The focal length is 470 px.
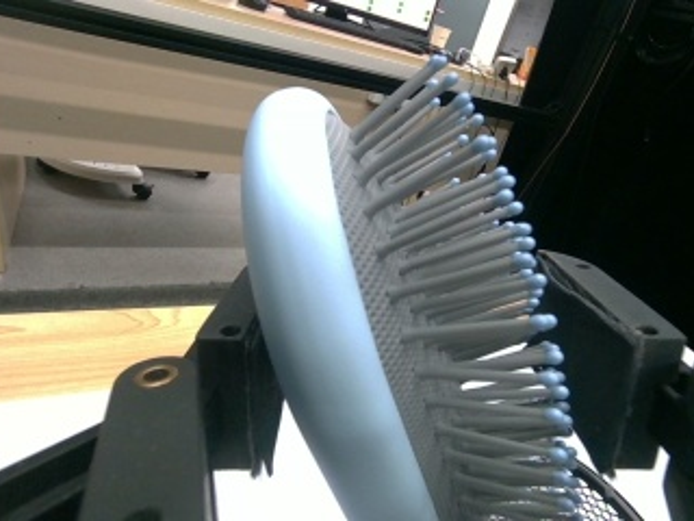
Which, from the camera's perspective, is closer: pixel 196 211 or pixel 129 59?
pixel 129 59

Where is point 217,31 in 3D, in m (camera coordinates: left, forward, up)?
(0.289, 1.067, 0.515)

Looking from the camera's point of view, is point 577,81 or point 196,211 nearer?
point 577,81

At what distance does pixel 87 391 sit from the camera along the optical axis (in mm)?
259

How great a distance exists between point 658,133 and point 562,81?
11.82 inches

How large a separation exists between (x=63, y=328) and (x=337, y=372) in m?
0.318

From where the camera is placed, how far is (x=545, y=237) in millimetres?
1401

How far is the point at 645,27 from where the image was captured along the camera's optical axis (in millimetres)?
1155

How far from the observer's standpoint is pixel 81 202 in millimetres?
1604

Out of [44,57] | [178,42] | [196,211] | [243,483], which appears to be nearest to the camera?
[243,483]

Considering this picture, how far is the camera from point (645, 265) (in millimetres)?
1262

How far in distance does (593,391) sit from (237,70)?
1250mm

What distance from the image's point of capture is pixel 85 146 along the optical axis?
116.1 centimetres

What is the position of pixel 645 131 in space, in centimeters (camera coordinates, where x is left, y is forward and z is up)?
(-82.6, 126.3, 35.8)

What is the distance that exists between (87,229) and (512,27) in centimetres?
455.9

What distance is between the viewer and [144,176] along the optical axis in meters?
1.873

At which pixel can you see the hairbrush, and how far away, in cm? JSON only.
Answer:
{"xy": [339, 313], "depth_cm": 6.3}

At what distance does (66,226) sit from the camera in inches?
57.51
